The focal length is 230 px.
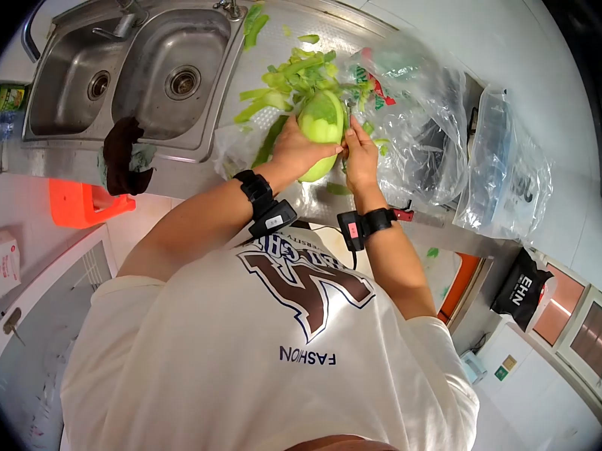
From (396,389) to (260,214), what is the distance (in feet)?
0.90

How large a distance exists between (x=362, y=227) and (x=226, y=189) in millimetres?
231

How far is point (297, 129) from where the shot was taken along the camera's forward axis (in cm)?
37.6

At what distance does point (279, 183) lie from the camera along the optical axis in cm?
33.5

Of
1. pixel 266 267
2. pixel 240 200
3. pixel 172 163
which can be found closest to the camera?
pixel 266 267

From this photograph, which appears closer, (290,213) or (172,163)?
(290,213)

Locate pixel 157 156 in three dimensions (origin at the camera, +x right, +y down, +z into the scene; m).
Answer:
(-0.308, -0.151, 0.410)

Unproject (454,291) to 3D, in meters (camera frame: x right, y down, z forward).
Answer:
(0.745, 0.319, 0.910)

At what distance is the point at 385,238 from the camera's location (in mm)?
364

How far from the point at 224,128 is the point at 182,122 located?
0.731ft

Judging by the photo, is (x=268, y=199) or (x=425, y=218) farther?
(x=425, y=218)

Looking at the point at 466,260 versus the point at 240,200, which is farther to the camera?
the point at 466,260

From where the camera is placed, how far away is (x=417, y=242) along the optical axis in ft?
3.84

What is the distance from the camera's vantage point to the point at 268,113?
442 mm

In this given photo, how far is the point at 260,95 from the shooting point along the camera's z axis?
1.378 feet

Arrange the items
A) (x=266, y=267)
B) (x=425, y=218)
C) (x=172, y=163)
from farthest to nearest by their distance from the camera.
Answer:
(x=425, y=218) → (x=172, y=163) → (x=266, y=267)

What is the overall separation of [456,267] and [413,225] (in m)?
0.38

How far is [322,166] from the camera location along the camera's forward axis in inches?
16.08

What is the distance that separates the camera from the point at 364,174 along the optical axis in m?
0.38

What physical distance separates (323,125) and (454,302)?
3.511ft

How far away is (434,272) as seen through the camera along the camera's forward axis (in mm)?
1017

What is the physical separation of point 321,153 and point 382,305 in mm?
249

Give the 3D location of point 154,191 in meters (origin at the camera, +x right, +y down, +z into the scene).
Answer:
(-0.324, -0.079, 0.434)
